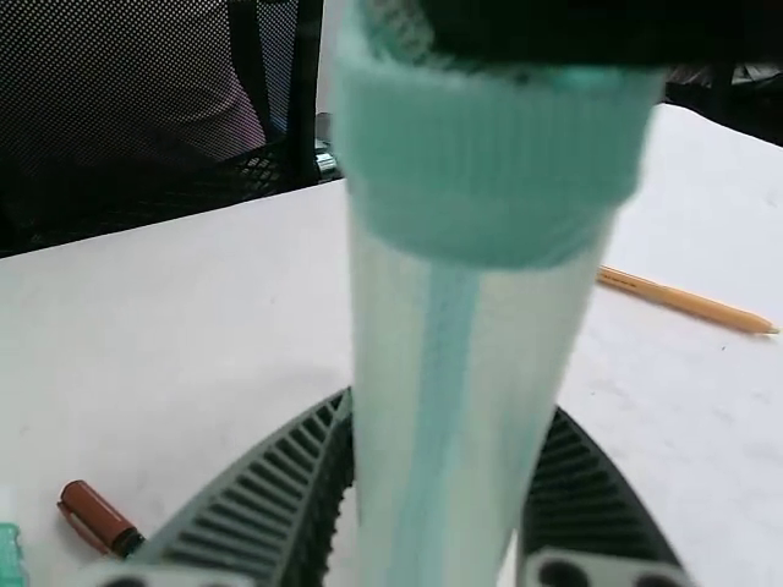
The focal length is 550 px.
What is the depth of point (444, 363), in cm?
8.2
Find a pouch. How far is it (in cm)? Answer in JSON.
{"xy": [470, 367], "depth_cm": 8.2}
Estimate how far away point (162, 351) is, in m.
0.32
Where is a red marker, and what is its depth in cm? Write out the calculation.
Location: (98, 516)
Opposite edges: (81, 536), (111, 506)
Size in pixels = √((111 - 81)² + (536 - 506)²) = 42 px
Real size ≈ 1.7 cm
Depth = focal length × real size / size in pixels = 550 × 1.7 / 42 = 22.3 cm
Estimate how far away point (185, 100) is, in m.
0.62
